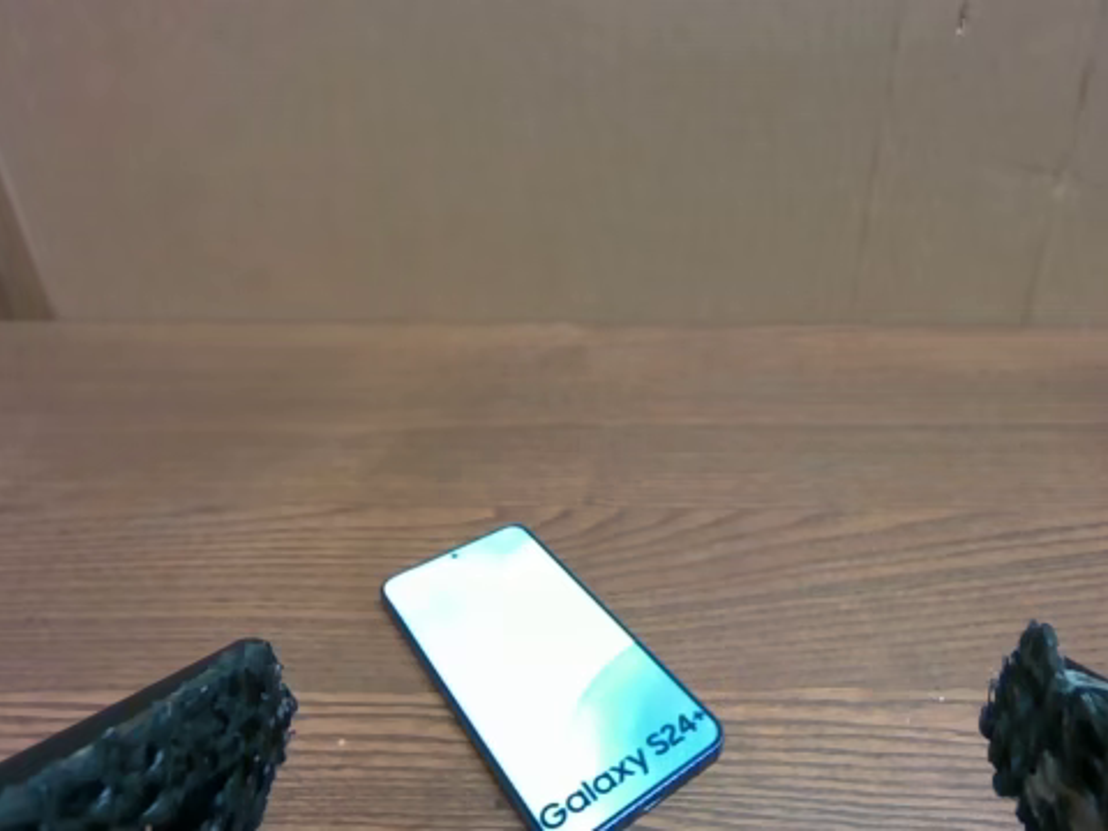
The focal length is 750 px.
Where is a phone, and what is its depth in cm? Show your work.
Position in the image: (592, 730)
Edge pixels: (466, 730), (622, 623)
Size in the image = √((622 − 466)² + (730 − 623)²) = 189 px
True size ≈ 7.3 cm
Distance = focal length × true size ÷ size in the image = 750 × 7.3 ÷ 189 = 29.0 cm
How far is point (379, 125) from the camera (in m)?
0.55
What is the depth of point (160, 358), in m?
0.56
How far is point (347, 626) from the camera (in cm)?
32.7
